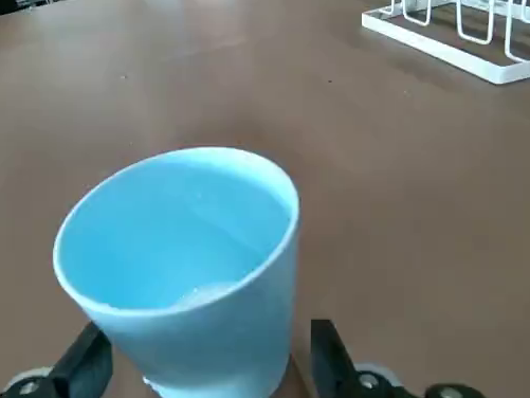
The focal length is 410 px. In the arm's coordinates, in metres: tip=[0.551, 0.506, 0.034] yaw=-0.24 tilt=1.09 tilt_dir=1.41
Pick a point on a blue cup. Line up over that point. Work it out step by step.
Blue cup: pixel (235, 344)
Spot straight below the gripper: (226, 371)
Gap right in the image ≈ 0.013 m
Gap up in the image ≈ -0.027 m, ignoring height (the point only appears above the landing spot because of the viewpoint)
Image right, in the arm's axes = (cos(yaw), sin(yaw)) = (cos(-0.24), sin(-0.24)) = (0.971, -0.238)
Image up, in the arm's axes = (-sin(yaw), cos(yaw)) = (0.238, 0.971)
Move = gap right * image right + gap up * image up = 0.013 * (0.971, -0.238) + (-0.027) * (0.238, 0.971) = (0.006, -0.029) m
Goal = tip + move = (0.551, 0.506) + (0.006, -0.029) = (0.557, 0.477) m
Length of the move = sqrt(0.006^2 + (-0.029)^2) = 0.030 m
Lined up already (within 0.02 m)? 0.030 >= 0.02, so no
